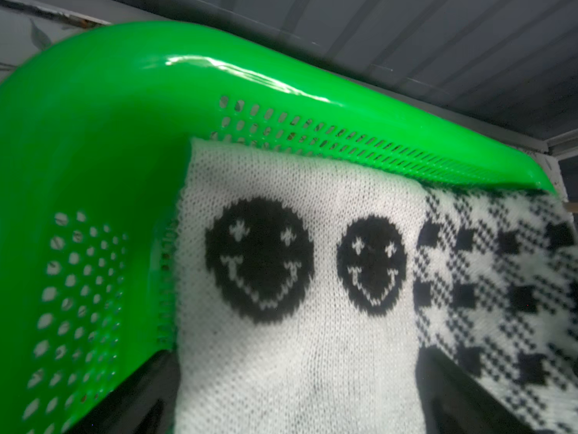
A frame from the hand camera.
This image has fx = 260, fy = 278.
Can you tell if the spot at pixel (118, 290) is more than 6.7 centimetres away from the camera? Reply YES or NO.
YES.

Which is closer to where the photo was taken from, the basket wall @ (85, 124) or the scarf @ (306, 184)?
The basket wall.

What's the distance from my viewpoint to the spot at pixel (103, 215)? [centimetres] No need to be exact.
11 centimetres.

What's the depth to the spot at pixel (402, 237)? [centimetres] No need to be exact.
19 centimetres.

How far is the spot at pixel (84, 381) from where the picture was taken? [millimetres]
104 millimetres.

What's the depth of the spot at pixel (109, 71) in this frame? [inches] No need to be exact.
3 inches.

